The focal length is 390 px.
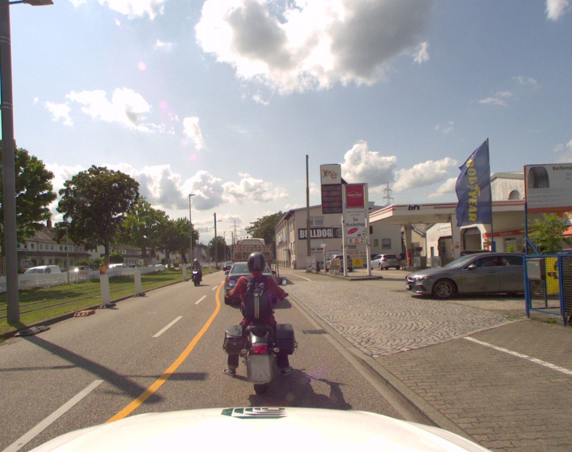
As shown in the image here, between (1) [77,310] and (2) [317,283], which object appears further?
(2) [317,283]

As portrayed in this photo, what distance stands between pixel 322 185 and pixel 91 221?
23.8 m

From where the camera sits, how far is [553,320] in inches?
332

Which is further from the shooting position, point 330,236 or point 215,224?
point 215,224

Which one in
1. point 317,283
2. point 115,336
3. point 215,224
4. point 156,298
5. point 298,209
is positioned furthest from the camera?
point 215,224

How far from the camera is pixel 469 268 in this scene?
494 inches

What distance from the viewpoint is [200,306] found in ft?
42.1

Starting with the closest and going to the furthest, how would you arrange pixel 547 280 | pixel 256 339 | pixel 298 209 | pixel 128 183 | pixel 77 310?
pixel 256 339 → pixel 547 280 → pixel 77 310 → pixel 128 183 → pixel 298 209

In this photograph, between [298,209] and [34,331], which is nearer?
[34,331]

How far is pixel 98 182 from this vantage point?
37557 millimetres

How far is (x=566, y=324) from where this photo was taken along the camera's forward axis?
319 inches

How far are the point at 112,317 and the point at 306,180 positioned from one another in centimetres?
2850

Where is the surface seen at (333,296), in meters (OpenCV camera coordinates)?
(1.73, 2.65, 14.88)

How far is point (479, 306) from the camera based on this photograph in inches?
418

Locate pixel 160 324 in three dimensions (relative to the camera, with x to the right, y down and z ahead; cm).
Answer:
(-312, 239, 916)

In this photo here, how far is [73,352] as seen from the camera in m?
6.42

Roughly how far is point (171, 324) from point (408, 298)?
774 centimetres

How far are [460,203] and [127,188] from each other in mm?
31906

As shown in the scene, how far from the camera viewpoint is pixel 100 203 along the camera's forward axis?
37.3 m

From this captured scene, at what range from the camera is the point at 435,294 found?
1266 centimetres

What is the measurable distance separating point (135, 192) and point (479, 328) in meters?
39.8

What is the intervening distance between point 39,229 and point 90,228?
33.2 ft

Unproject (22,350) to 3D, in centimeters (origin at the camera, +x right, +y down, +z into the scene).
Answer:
(-503, 234, 681)
